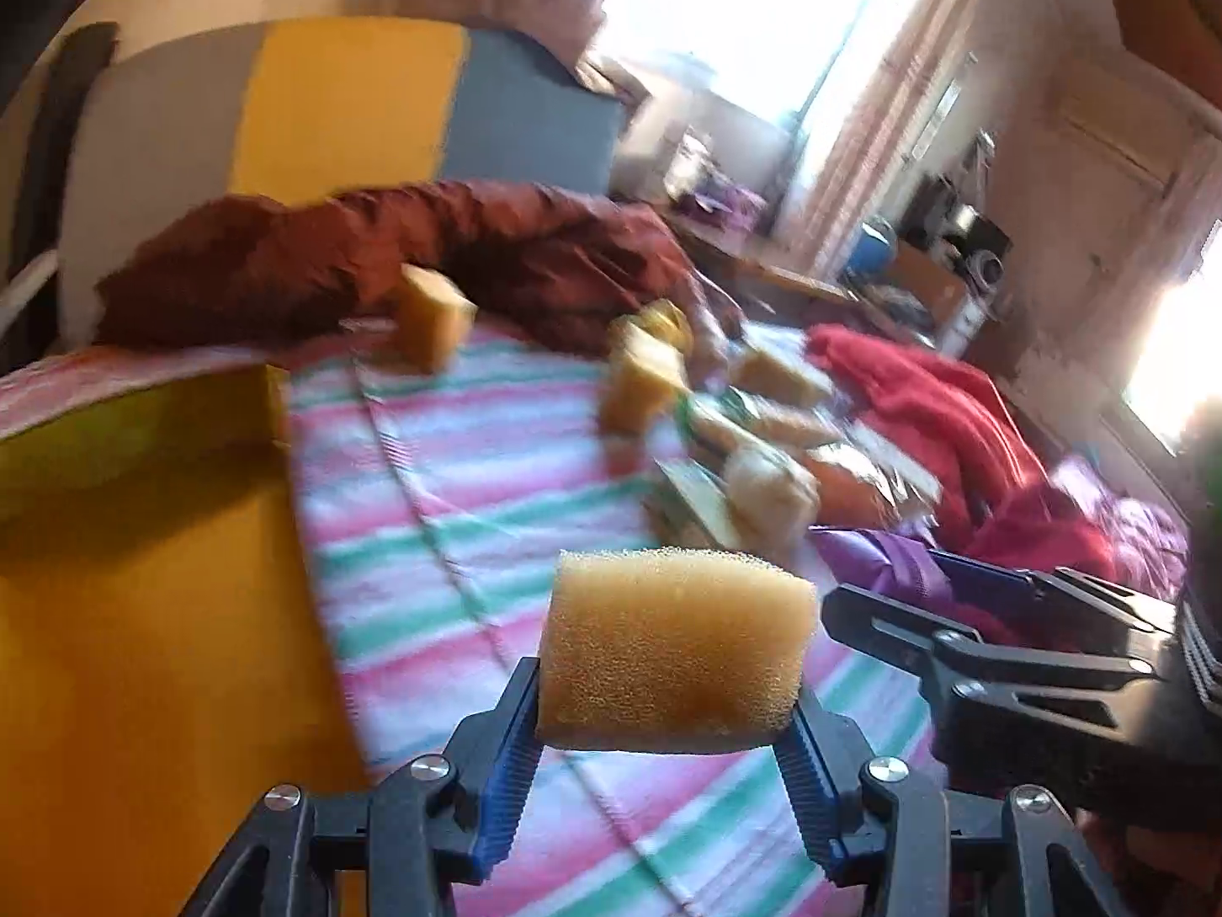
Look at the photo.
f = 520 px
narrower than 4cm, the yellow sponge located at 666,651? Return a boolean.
false

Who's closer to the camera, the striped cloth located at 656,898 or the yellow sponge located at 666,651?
yellow sponge

